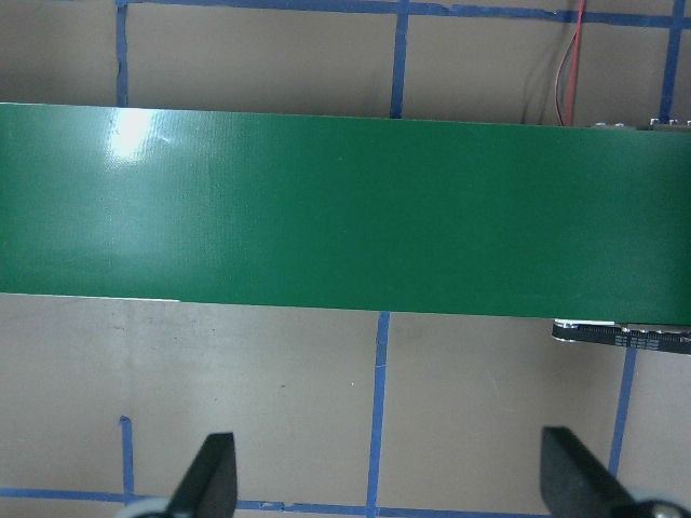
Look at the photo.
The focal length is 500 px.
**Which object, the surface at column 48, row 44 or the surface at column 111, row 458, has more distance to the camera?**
surface at column 111, row 458

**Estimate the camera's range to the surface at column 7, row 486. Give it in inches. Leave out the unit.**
19.9

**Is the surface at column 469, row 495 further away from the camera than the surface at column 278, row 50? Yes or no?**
yes

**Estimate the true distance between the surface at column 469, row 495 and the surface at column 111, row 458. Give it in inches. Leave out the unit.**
14.2

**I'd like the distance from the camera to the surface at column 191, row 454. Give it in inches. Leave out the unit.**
19.6

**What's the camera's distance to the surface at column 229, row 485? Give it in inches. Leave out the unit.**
5.4

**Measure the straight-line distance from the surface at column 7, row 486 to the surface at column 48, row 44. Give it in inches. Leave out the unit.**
17.1

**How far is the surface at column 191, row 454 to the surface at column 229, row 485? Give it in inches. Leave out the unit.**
15.9

